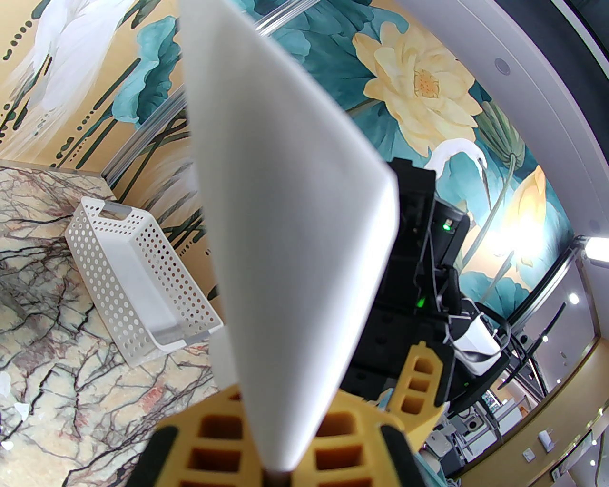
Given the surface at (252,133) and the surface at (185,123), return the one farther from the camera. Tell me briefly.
That's the surface at (185,123).
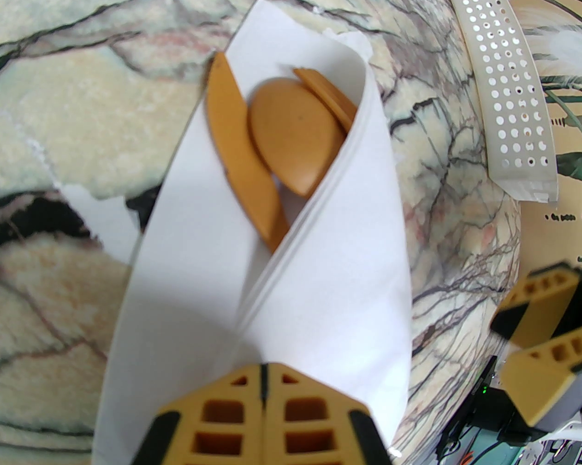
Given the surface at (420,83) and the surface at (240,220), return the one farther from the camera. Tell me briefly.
That's the surface at (420,83).
